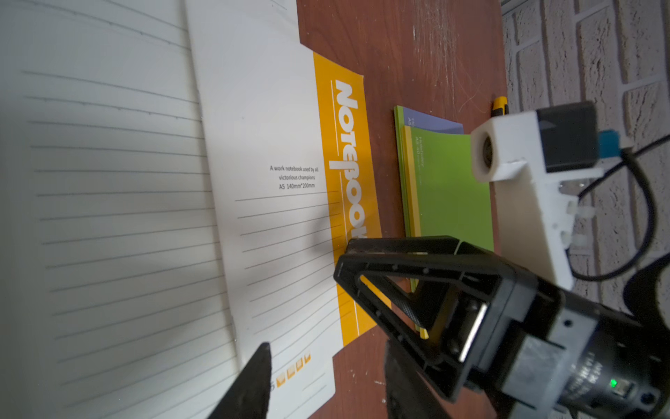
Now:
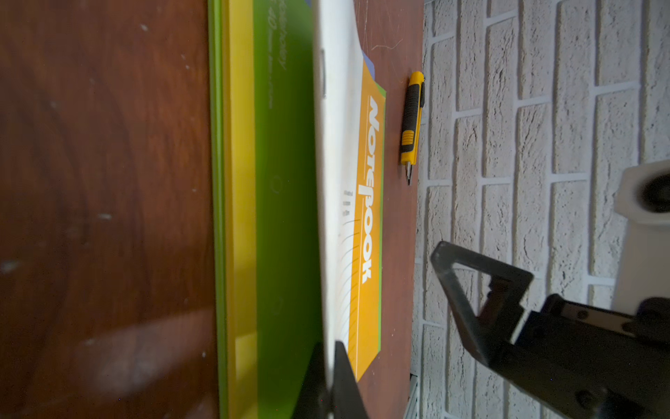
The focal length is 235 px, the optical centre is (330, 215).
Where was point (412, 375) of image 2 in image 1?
hidden
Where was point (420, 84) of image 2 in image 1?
[504, 106]
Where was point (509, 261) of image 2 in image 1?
[631, 243]
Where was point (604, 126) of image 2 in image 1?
out of view
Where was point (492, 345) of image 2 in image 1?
moved
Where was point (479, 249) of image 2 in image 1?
[593, 234]
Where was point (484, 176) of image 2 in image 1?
hidden
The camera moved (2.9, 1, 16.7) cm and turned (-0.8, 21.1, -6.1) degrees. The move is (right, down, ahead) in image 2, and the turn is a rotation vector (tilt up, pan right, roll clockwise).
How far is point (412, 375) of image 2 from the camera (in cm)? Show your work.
Same point in image 1: hidden, so can't triangulate
Depth by eye ≈ 48.3 cm
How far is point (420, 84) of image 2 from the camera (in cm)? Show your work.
Same point in image 1: (504, 106)
Lens distortion: small, but non-square pixels can throw off triangulation
Depth by eye ≈ 32.0 cm
